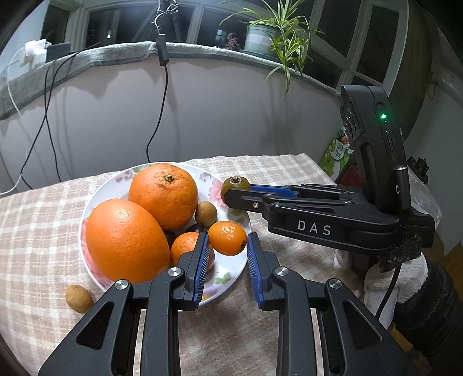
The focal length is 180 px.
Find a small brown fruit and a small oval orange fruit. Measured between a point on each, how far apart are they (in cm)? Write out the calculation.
Small brown fruit: at (206, 212), depth ≈ 18.1 cm
Small oval orange fruit: at (227, 237), depth ≈ 11.5 cm
Offset across the image ≈ 2.4 cm
Depth offset = 18.1 - 11.5 = 6.6 cm
Total distance = sqrt(offset across the image^2 + depth offset^2) = sqrt(2.4^2 + 6.6^2) = 7.0 cm
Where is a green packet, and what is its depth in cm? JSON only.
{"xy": [336, 156], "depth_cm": 66.9}
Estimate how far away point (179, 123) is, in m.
0.388
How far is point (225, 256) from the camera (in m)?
0.162
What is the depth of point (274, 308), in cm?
6.6
